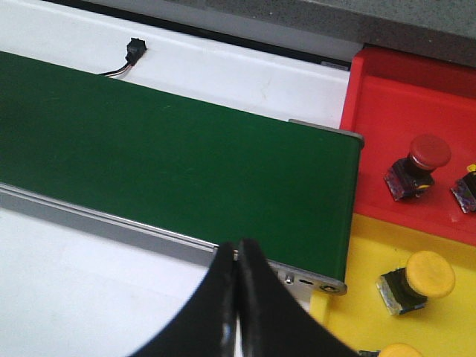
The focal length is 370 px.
- Which lies at a shorter distance from the camera: the yellow button located at (430, 274) or the small black connector located at (136, 47)?
= yellow button
- Teleop here, how wide is the yellow button located at (430, 274) so I can set the jaws? Use millimeters. Leave out the unit.
= 37
- Check whether the red-capped button located at (430, 152) measures more than 50 millimeters from side to side. True or false?
= false
